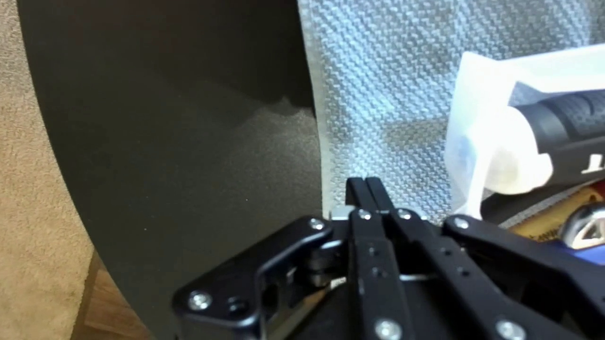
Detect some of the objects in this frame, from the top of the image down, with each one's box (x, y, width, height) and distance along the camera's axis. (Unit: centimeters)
1. beige carpet: [0, 0, 93, 340]; 120.0 cm
2. light blue cloth: [299, 0, 306, 221]; 19.8 cm

